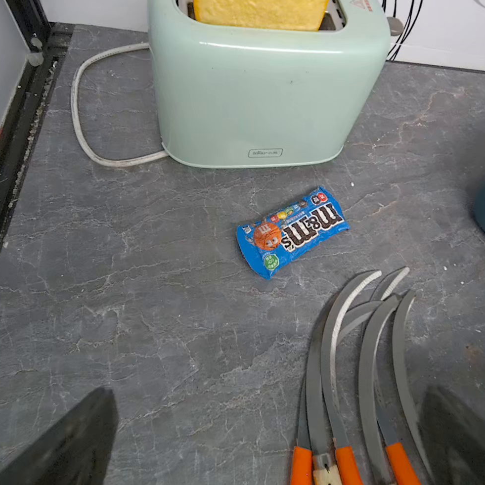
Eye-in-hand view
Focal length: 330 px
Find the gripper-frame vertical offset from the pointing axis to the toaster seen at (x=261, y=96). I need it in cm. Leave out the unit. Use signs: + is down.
-3.9
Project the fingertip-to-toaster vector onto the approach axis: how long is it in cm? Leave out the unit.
25.1
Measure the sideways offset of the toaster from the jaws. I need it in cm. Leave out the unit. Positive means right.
-0.5
